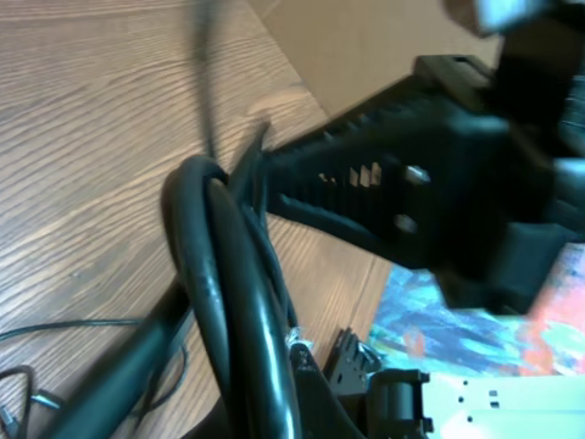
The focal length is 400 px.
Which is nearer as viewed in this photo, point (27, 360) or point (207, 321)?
point (207, 321)

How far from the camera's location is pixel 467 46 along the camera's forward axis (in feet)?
2.373

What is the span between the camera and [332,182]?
0.151 m

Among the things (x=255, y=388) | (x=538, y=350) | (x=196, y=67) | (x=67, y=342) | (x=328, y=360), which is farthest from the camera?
(x=538, y=350)

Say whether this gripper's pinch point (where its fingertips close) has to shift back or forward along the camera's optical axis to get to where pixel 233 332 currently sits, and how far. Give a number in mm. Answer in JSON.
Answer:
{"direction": "back", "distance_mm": 30}

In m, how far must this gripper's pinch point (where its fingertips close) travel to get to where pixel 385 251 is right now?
0.079

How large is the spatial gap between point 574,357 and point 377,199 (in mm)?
1078

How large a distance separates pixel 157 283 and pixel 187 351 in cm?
8.1

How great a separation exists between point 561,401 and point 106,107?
56.1cm

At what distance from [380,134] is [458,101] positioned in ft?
0.093

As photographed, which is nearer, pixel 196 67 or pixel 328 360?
pixel 328 360

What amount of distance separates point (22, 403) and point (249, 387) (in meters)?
0.346

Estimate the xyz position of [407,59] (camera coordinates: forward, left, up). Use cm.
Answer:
(77.2, -22.4, 31.2)

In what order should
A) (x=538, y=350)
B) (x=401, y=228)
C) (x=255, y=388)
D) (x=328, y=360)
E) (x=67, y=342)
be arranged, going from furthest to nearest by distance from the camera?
(x=538, y=350)
(x=328, y=360)
(x=67, y=342)
(x=401, y=228)
(x=255, y=388)

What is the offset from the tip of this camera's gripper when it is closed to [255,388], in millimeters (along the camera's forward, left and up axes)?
(-34, 3, 7)

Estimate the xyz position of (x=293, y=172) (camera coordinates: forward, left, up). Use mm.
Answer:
(150, 0, 18)

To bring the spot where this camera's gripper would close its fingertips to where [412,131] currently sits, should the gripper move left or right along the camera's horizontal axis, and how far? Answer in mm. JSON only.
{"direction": "right", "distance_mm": 43}

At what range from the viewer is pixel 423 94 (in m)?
0.147

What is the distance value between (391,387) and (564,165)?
0.360 m

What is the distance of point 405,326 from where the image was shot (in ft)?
3.713

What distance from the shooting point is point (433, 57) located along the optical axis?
17.3cm

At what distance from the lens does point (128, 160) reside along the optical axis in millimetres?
469

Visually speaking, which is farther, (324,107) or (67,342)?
(324,107)

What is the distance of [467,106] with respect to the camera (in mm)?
132

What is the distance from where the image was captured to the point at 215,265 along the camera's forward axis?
0.069 m

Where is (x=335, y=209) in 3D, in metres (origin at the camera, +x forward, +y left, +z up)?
(0.156, -0.017, 0.004)

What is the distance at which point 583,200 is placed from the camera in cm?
11.3
